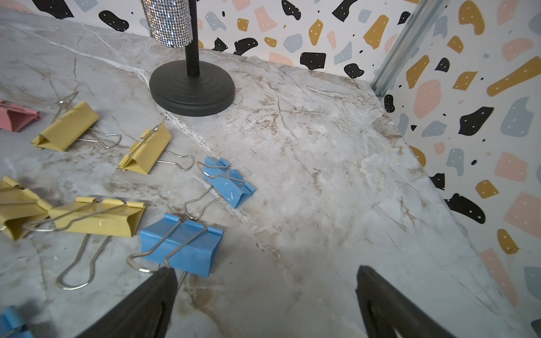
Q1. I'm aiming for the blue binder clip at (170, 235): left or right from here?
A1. left

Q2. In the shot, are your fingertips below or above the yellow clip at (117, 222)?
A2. below

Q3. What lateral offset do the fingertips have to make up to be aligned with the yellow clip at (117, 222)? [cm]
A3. left: 10.9

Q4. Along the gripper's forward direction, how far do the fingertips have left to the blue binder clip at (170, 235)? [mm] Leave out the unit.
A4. 37

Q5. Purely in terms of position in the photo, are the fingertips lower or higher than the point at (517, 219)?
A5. lower

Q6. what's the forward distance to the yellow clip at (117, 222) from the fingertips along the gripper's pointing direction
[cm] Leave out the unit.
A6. 4.3

